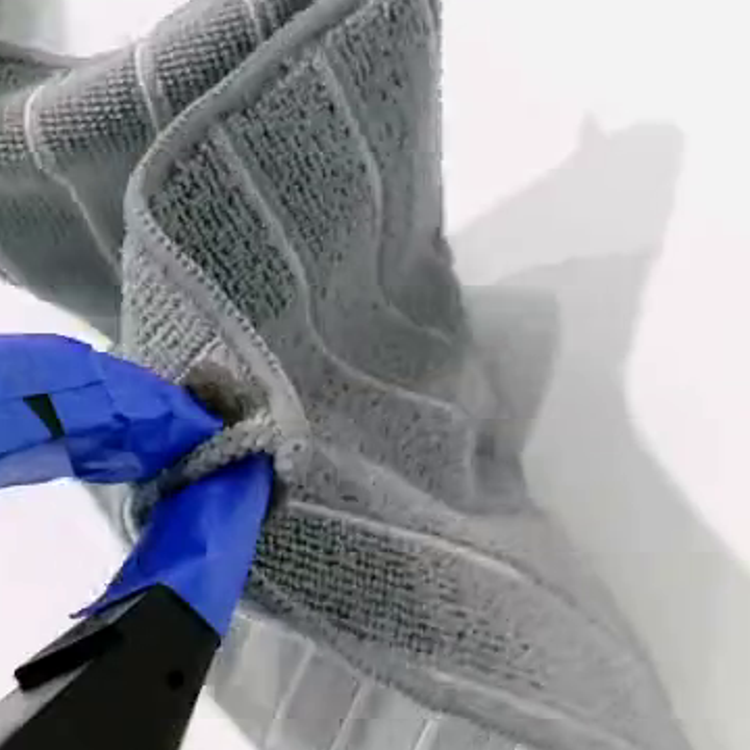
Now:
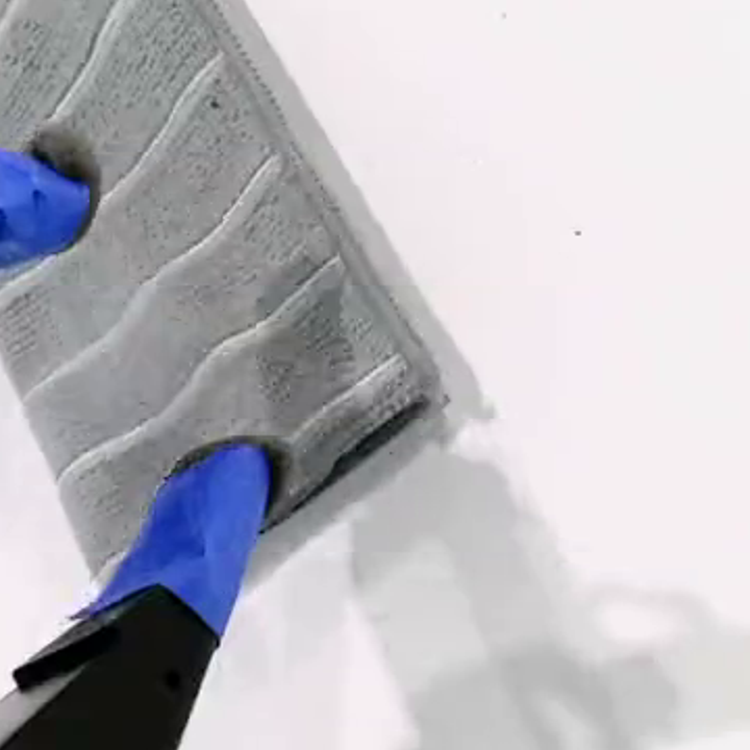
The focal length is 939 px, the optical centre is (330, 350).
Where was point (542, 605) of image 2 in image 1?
out of view
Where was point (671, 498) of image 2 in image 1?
out of view
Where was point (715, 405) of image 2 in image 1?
out of view
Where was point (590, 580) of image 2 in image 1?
out of view
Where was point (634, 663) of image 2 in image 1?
out of view
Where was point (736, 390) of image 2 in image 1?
out of view
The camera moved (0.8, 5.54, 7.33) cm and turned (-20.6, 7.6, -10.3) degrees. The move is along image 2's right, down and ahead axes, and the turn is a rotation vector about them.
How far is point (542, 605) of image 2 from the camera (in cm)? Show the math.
Match in image 1: out of view, so can't triangulate
Depth by eye ~ 18.9 cm
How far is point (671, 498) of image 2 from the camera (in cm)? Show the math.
Match in image 1: out of view, so can't triangulate
Depth by eye ~ 17.3 cm
